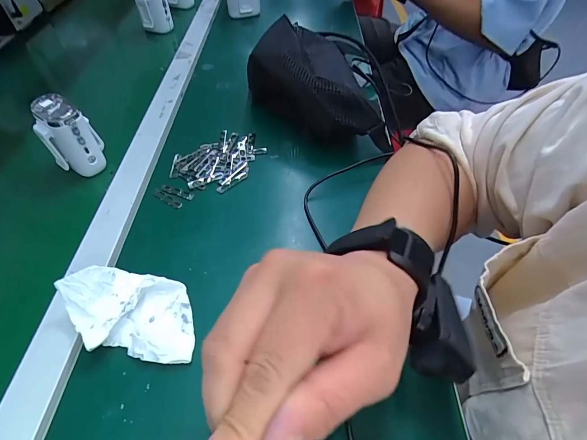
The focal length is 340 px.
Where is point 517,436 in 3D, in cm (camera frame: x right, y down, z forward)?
(11.8, 11.6, 19.4)

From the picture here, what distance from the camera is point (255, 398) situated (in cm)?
12.0

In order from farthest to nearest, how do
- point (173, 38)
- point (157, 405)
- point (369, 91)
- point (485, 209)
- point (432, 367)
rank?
point (173, 38) → point (369, 91) → point (485, 209) → point (157, 405) → point (432, 367)

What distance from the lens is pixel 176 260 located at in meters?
0.322

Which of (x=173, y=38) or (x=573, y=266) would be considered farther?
(x=173, y=38)

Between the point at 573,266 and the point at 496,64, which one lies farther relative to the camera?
the point at 496,64

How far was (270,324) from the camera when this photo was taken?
13.1 cm

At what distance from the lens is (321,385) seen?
12.9cm

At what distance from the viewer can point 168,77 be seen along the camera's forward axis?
55.8 cm

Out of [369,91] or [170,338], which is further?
[369,91]

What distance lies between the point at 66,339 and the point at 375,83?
0.504m

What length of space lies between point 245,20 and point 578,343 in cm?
75.1

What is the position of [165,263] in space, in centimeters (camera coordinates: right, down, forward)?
(-12.6, 4.3, 31.9)

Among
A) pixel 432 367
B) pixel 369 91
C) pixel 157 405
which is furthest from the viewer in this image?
pixel 369 91

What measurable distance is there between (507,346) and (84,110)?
1127 mm

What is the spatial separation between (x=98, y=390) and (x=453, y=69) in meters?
0.872

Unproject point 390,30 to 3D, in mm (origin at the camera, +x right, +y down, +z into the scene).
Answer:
(259, -519, 959)

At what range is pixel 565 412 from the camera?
179 millimetres

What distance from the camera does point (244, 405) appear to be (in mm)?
120

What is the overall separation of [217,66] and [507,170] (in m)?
0.494

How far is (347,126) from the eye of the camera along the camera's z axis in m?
0.393

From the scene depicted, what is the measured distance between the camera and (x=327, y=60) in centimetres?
47.3
